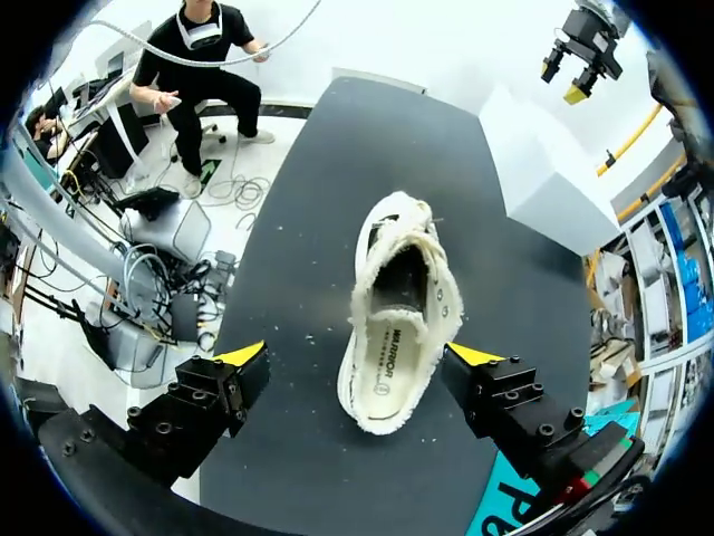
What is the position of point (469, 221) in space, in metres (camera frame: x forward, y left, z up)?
(0.341, -0.180, 0.069)

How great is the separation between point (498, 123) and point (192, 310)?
1.191 m

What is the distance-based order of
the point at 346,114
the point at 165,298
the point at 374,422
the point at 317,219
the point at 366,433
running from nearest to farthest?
the point at 374,422
the point at 366,433
the point at 317,219
the point at 346,114
the point at 165,298

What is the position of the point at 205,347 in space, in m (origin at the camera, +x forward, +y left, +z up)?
(0.757, 0.600, -0.331)

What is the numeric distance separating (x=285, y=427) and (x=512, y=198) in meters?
0.493

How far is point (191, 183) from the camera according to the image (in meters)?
1.137

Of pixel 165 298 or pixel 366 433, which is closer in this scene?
pixel 366 433

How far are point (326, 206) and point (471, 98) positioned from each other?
1423 millimetres

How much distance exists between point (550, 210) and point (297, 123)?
1645mm

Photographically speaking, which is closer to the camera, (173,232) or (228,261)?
(173,232)

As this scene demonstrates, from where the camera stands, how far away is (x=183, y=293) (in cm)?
79.5

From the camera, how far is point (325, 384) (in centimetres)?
22.5

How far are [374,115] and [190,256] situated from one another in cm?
88.4

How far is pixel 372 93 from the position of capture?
0.454 meters

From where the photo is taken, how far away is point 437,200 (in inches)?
13.58

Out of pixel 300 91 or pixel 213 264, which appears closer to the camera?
pixel 213 264

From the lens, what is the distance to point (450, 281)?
184 mm

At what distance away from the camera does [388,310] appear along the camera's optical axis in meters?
0.176

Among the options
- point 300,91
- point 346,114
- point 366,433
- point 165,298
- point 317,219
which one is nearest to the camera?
point 366,433

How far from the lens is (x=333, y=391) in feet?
0.735

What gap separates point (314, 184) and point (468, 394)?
313mm

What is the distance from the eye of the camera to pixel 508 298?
301 millimetres

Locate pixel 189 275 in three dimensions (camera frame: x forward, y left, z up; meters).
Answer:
(0.835, 0.726, -0.046)
